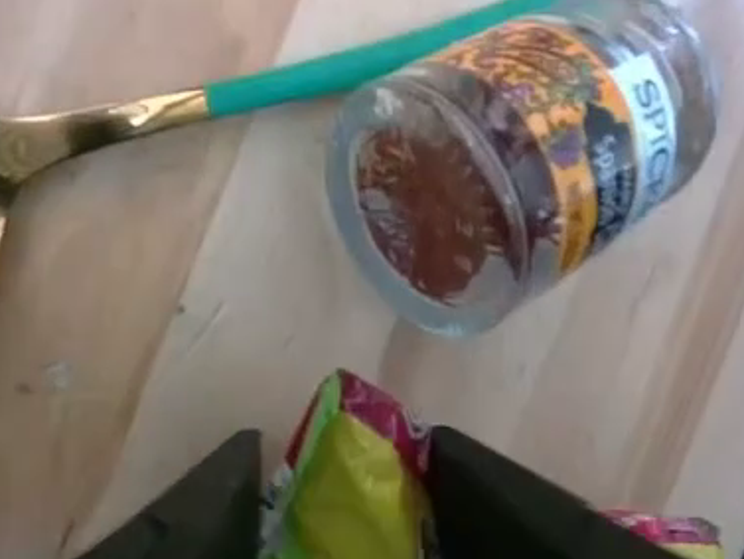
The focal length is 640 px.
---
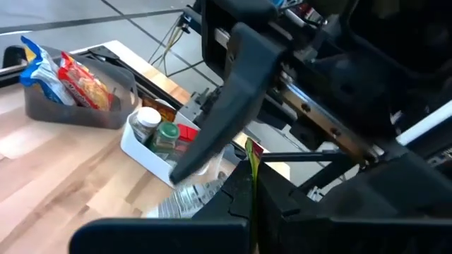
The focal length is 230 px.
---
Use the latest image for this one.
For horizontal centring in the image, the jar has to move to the right.
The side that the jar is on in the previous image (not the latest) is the right.
